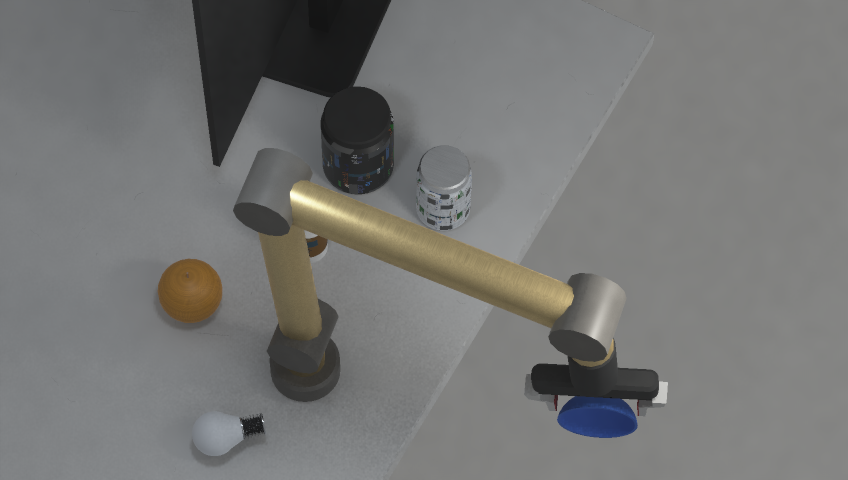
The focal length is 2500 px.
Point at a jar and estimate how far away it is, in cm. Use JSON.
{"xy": [443, 188], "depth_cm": 288.1}
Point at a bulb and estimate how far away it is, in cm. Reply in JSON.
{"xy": [223, 431], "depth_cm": 279.5}
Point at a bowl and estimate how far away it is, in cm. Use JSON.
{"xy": [597, 417], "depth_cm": 274.2}
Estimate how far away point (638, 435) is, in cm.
376.5
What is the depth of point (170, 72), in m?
3.071
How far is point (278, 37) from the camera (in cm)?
296.3
